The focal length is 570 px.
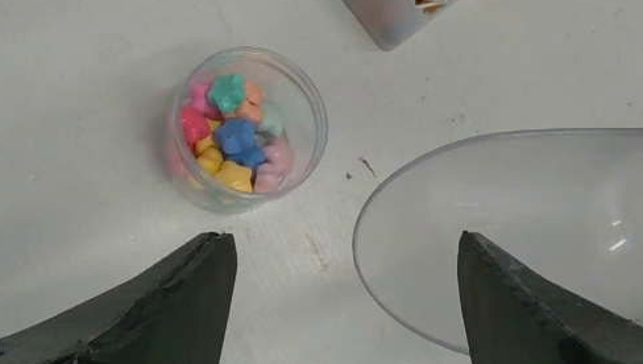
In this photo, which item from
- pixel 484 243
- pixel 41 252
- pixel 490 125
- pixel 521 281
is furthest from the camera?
pixel 490 125

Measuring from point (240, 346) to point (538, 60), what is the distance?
323 mm

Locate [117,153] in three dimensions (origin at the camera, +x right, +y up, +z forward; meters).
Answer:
(-0.116, 0.016, 0.332)

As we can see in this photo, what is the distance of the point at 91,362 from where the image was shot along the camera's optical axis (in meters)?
0.07

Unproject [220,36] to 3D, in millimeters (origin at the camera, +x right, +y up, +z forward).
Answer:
(-64, 93, 367)

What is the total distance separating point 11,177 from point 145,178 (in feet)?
0.22

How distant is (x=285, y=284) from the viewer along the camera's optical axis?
0.35 meters

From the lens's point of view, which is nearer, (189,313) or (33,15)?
(189,313)

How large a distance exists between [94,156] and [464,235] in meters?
0.25

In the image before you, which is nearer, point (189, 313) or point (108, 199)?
point (189, 313)

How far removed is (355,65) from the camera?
15.65 inches

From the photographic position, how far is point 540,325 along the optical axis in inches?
3.30

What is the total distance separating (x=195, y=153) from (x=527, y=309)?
25.6 centimetres

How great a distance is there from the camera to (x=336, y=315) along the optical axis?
0.36m

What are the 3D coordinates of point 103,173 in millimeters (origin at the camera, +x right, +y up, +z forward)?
(-122, 5, 327)

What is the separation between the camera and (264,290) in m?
0.35

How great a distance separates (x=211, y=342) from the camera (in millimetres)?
126

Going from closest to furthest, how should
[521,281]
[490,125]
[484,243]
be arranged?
[521,281] < [484,243] < [490,125]

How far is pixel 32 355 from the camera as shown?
0.07 metres

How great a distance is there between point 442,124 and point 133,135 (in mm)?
212

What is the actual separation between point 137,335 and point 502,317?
62mm

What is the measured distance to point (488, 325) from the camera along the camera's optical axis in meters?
0.11

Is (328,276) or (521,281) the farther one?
(328,276)
